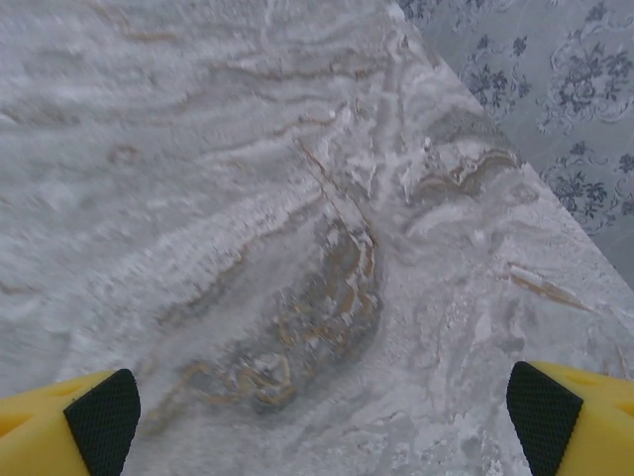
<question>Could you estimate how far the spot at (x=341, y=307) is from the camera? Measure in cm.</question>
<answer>19.1 cm.</answer>
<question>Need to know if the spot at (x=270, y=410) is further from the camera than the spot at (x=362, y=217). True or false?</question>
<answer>False.</answer>
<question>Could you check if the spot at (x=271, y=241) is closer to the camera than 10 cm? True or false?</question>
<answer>False.</answer>
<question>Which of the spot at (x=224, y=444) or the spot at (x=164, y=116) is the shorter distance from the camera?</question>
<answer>The spot at (x=224, y=444).</answer>
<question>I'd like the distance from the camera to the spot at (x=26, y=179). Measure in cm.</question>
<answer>18.8 cm.</answer>
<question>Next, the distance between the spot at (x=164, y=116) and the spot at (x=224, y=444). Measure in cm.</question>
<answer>17.3 cm.</answer>
